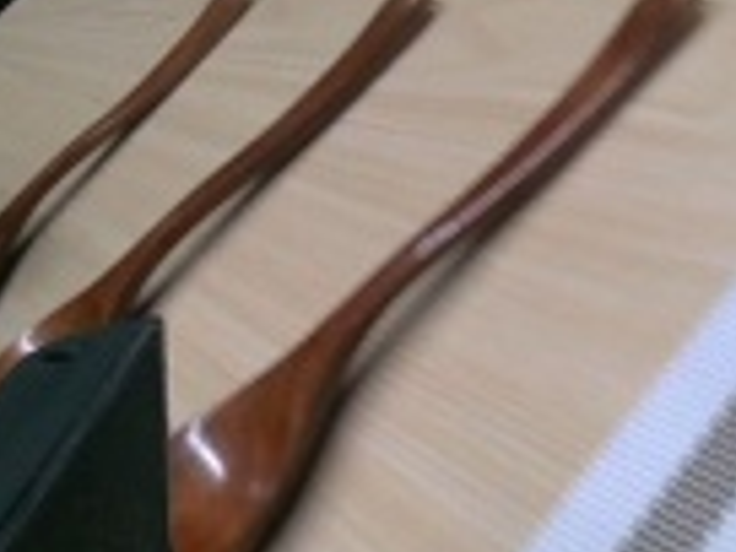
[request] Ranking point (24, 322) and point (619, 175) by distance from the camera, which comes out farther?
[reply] point (24, 322)
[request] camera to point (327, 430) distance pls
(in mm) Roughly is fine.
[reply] ~229 mm
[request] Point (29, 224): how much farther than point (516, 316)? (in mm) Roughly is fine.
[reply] ~171 mm
